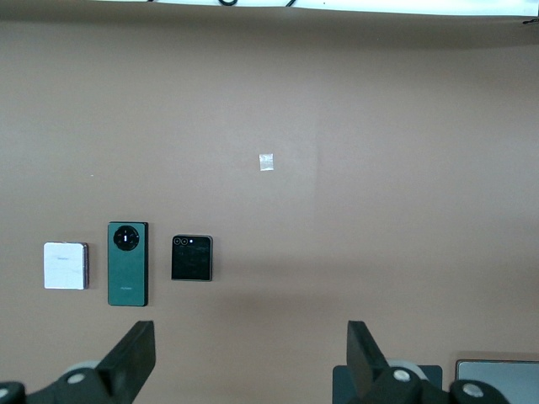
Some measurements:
If you were aiming the camera, would you swing it left or right to put the dark green phone located at (128, 236) dead centre?
Answer: left
Starting at the middle of the photo, does the path to the dark green phone located at (128, 236) head towards or away from the left border?
Answer: towards
